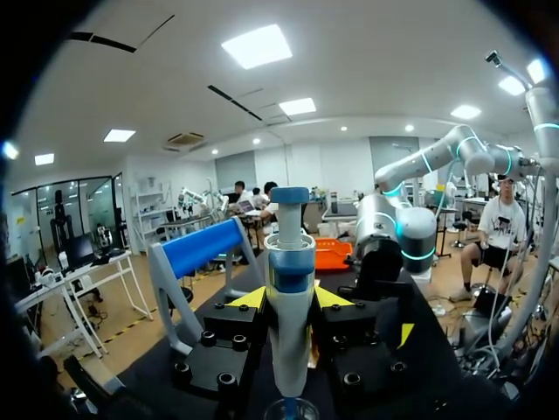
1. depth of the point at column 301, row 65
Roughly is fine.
around 170 centimeters
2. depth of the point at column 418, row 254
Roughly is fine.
around 34 centimeters
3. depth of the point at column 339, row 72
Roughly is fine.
around 184 centimeters
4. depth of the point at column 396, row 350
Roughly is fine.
around 27 centimeters
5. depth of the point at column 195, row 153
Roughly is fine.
around 468 centimeters
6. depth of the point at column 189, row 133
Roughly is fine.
around 332 centimeters
